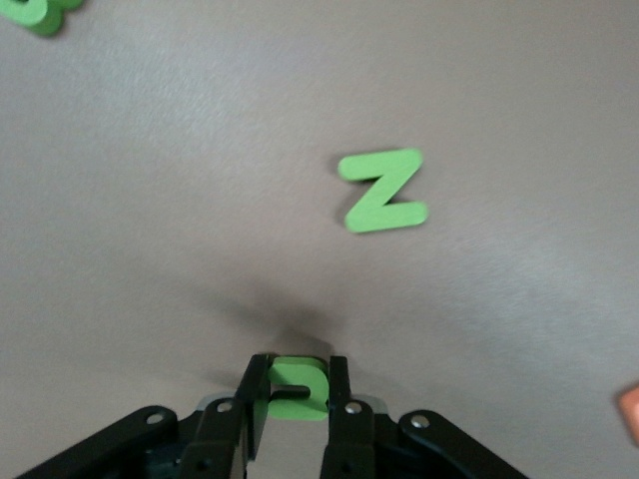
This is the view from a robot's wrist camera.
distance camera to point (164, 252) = 155 millimetres
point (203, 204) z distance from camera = 154 millimetres
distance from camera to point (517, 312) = 164 millimetres
